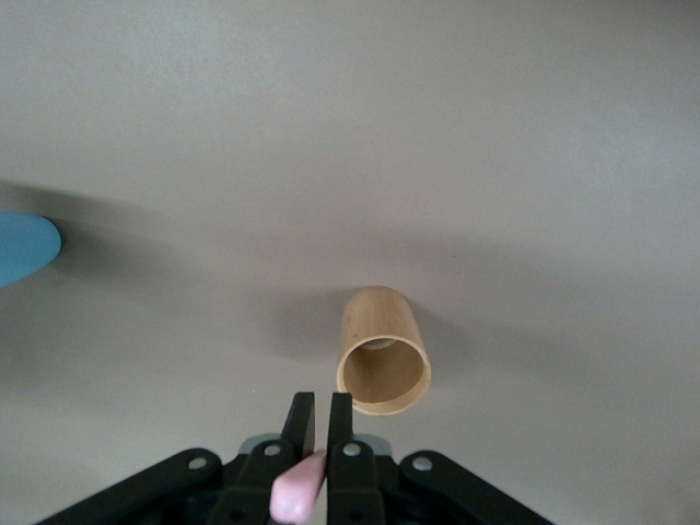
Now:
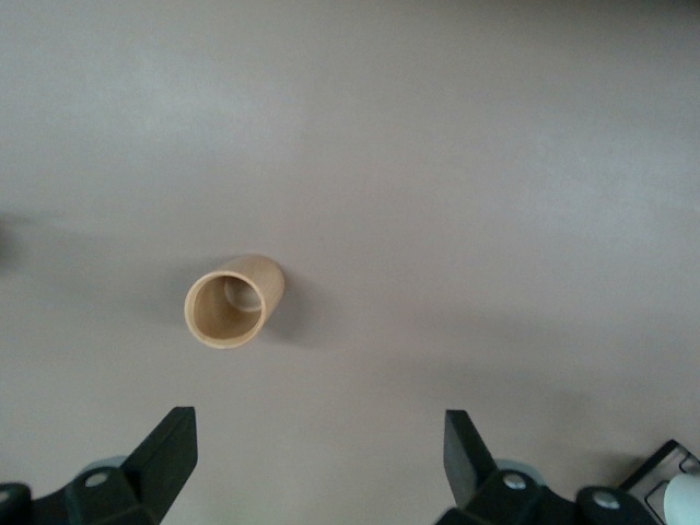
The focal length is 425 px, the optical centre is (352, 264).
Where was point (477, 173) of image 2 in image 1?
[645, 207]
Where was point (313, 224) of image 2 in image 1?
[450, 256]
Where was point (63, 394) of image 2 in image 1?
[156, 421]
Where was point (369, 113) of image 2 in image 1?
[531, 132]
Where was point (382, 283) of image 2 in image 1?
[518, 322]
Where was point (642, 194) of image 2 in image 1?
out of view
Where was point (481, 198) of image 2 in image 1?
[644, 235]
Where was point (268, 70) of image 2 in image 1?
[417, 74]
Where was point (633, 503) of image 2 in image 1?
on the gripper
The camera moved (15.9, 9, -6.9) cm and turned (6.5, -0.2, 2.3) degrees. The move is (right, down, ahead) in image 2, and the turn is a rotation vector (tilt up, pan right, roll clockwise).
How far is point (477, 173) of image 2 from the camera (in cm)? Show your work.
In image 1: (645, 207)
Lens distortion: small
With the camera's turn undone = (645, 207) rotated by (-6.5, 0.2, -2.3) degrees = (643, 244)
Shift in x = 643 − 477 = 166 px
Pixels from centre = 643 − 352 = 291 px
Depth = (focal length × move right − pixels from centre × move ahead) ÷ shift = (425 × 15.9 − 291 × (-6.9)) ÷ 166 = (6757.5 − (-2007.9)) ÷ 166 = 8765.4 ÷ 166 = 52.8 cm
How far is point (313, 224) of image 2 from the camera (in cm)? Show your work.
In image 1: (450, 256)
Lens distortion: small
With the camera's turn undone = (450, 256) rotated by (-6.5, 0.2, -2.3) degrees = (453, 300)
Shift in x = 453 − 313 = 140 px
Pixels from centre = 453 − 352 = 101 px
Depth = (focal length × move right − pixels from centre × move ahead) ÷ shift = (425 × 15.9 − 101 × (-6.9)) ÷ 140 = (6757.5 − (-696.9)) ÷ 140 = 7454.4 ÷ 140 = 53.2 cm
